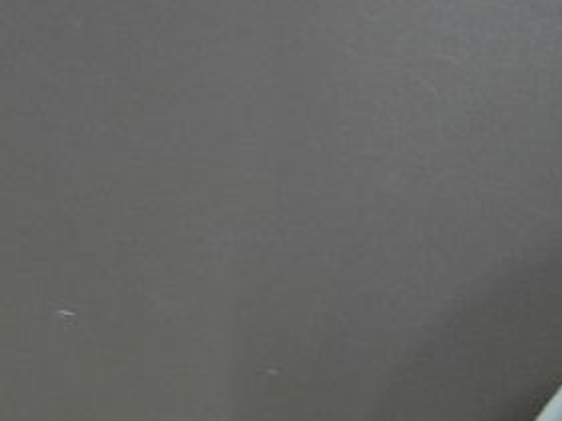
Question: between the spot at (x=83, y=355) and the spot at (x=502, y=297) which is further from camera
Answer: spot at (x=502, y=297)

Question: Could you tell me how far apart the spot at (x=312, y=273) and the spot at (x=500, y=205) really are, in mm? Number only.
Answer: 54

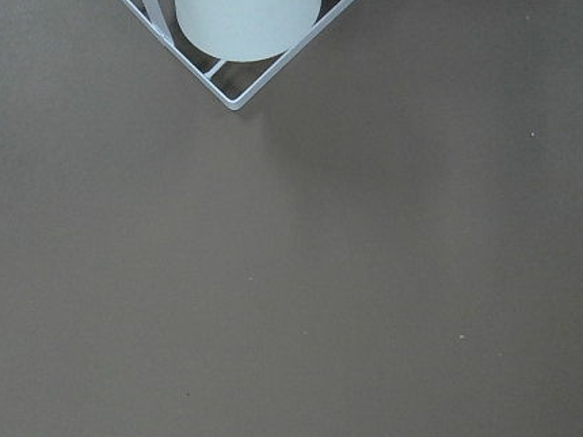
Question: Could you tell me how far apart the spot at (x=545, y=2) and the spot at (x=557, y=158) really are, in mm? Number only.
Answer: 104

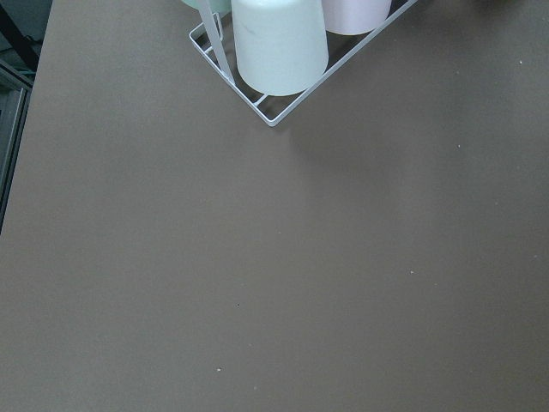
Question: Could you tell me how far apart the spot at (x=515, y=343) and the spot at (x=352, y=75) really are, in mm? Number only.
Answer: 304

